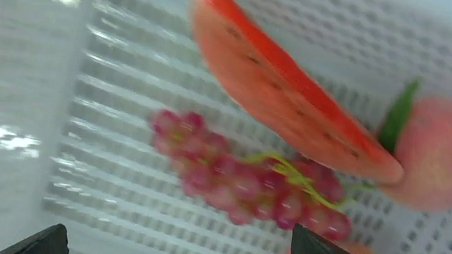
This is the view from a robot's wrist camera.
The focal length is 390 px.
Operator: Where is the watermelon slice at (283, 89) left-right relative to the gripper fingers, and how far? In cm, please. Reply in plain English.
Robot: For the watermelon slice at (283, 89): 5.6 centimetres to the right.
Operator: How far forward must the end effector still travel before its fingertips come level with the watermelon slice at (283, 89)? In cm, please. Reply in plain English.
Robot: It's 10.1 centimetres.
